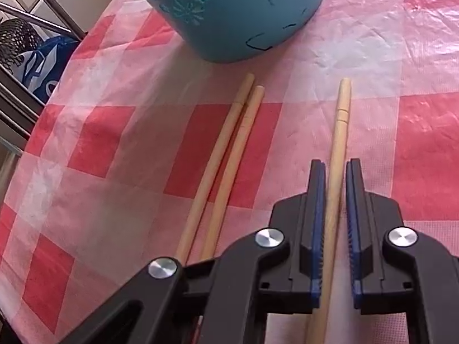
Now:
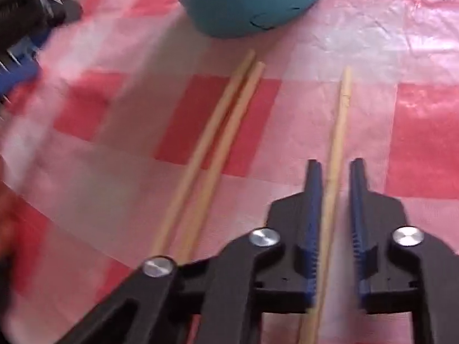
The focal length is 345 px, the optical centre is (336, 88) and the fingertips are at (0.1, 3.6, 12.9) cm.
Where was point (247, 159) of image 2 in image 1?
[252, 189]
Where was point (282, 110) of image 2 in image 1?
[283, 135]
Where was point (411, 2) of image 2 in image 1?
[410, 4]
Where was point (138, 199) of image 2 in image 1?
[151, 235]
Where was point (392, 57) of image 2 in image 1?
[393, 67]
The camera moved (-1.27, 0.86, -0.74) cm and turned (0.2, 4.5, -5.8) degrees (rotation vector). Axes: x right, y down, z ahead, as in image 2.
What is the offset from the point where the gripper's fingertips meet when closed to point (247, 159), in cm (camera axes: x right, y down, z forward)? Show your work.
In image 1: (252, 189)
Lens distortion: small
With the camera's turn undone = (252, 189) rotated by (-0.2, -4.5, 5.8) degrees = (212, 182)
Parallax in x = 212 - 247 = -35 px
Pixels from centre = 212 - 336 = -124 px
Depth = (focal length * move right - pixels from centre * move ahead) / parallax = (345 * (-1.27) - (-124) * (-0.74)) / (-35) = (-438.15 - 91.76) / (-35) = -529.91 / (-35) = 15.1 cm
Right of the camera ~ -4.1 cm
Down from the camera ~ 3.3 cm
Offset = (right, down, depth) - fingertips = (-4.1, 3.3, 15.1) - (0.1, 3.6, 12.9) = (-4.2, -0.3, 2.2) cm
Would the fingertips close on that exact spot? no
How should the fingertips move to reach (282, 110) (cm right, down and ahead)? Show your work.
In image 1: (283, 135)
Lens distortion: small
With the camera's turn undone = (283, 135) rotated by (-0.2, -4.5, 5.8) degrees = (250, 130)
Parallax in x = 250 - 282 = -32 px
Pixels from centre = 250 - 336 = -86 px
Depth = (focal length * move right - pixels from centre * move ahead) / parallax = (345 * (-1.27) - (-86) * (-0.74)) / (-32) = (-438.15 - 63.64) / (-32) = -501.79 / (-32) = 15.7 cm
Right of the camera = (x - centre x) * depth / focal length = (282 - 336) * 15.7 / 345 = -2.5 cm
Down from the camera = (y - centre y) * depth / focal length = (110 - 88) * 15.7 / 345 = 1.0 cm
Offset = (right, down, depth) - fingertips = (-2.5, 1.0, 15.7) - (0.1, 3.6, 12.9) = (-2.6, -2.6, 2.8) cm
Would the fingertips close on that exact spot? no
